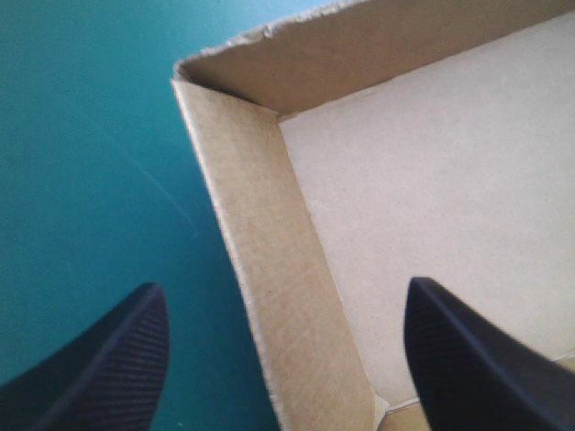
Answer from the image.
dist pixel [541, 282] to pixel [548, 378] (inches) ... 8
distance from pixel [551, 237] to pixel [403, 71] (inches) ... 5
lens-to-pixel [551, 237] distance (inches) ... 10
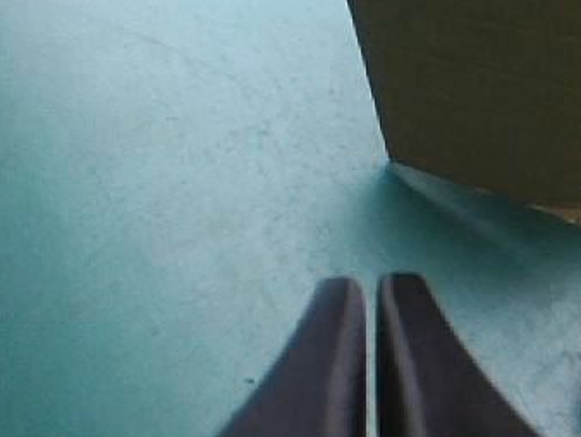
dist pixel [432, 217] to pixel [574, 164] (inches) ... 3
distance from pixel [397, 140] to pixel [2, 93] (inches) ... 8
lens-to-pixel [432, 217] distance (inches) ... 15
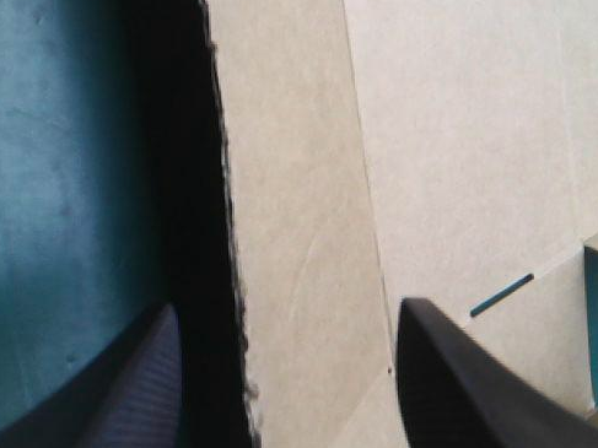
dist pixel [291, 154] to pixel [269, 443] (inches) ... 3
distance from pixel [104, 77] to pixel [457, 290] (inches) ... 7
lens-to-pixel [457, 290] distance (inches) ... 11
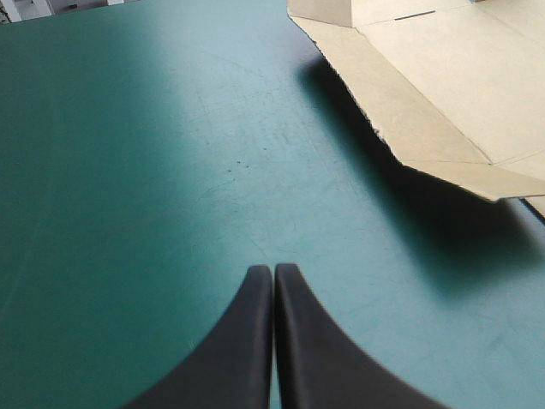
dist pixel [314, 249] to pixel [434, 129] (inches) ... 7
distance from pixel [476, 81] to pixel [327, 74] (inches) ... 6
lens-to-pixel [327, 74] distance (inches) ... 19
